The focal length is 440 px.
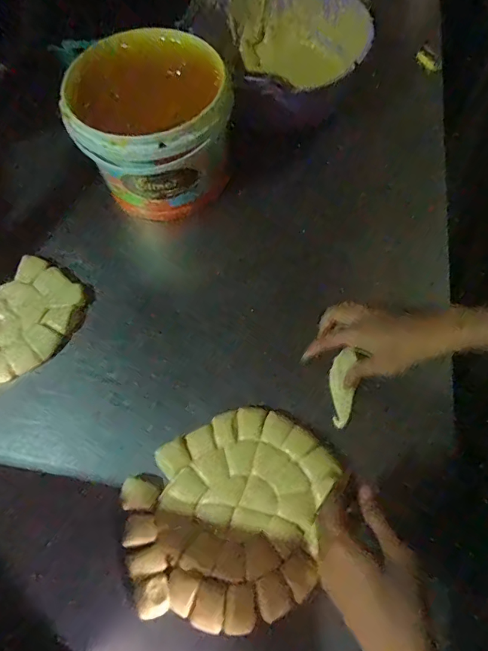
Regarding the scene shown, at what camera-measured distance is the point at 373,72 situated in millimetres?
689

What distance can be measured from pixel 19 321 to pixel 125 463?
0.25 m

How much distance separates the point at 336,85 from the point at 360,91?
3.9 cm

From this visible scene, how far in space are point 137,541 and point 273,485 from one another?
159 mm

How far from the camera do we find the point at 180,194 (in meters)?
0.65

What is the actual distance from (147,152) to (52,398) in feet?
1.11

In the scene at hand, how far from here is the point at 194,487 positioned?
50.1cm

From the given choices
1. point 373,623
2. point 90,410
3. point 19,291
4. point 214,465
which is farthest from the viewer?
point 19,291

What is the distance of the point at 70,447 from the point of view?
547 mm

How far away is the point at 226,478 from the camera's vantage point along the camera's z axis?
1.644 ft

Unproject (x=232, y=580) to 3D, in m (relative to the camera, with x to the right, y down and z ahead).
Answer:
(-0.012, 0.266, 0.459)

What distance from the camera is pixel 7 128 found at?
2.540 ft

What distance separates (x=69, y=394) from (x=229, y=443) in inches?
8.93

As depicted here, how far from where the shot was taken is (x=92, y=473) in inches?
20.87

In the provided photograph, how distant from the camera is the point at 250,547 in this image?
0.47 metres

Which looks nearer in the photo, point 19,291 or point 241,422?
point 241,422

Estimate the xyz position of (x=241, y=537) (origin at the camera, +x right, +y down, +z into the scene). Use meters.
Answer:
(-0.002, 0.227, 0.472)

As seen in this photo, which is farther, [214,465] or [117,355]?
[117,355]

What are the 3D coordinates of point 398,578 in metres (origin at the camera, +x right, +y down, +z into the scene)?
(0.118, 0.193, 0.336)

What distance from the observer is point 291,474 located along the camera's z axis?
0.50 meters

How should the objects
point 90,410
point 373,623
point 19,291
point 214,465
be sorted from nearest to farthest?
point 373,623, point 214,465, point 90,410, point 19,291

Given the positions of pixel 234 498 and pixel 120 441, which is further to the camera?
pixel 120 441

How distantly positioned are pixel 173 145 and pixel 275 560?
0.50 m
